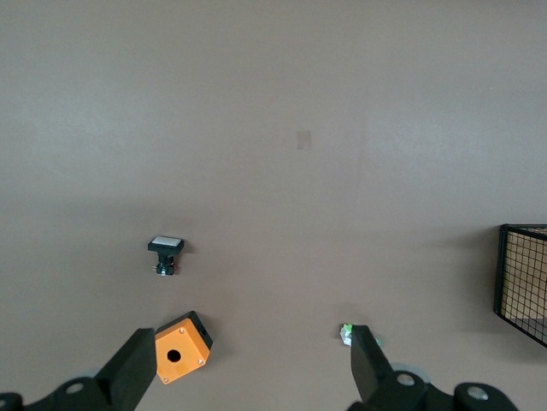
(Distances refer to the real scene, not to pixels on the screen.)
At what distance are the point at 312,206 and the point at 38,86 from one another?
478 mm

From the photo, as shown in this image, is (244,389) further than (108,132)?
Yes

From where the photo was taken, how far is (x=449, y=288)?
559mm

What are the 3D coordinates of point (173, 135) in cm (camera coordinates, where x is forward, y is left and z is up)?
(53.1, 16.4, 11.8)

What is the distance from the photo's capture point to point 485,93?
0.517 meters

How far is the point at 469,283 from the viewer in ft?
1.829

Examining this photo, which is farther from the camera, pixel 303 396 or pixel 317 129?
pixel 303 396

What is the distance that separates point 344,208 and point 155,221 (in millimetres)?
315

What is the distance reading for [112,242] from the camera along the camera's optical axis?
55.5 cm

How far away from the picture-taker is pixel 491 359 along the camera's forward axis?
57.4 cm

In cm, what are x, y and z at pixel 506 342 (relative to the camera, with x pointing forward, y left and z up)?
(57.0, -40.0, -23.0)

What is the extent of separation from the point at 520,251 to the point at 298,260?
0.349 meters

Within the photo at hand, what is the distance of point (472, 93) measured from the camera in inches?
20.37

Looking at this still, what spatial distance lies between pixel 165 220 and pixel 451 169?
47.6cm

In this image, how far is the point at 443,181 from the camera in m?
0.536

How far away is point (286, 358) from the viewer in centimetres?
57.8

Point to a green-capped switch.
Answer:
(345, 332)
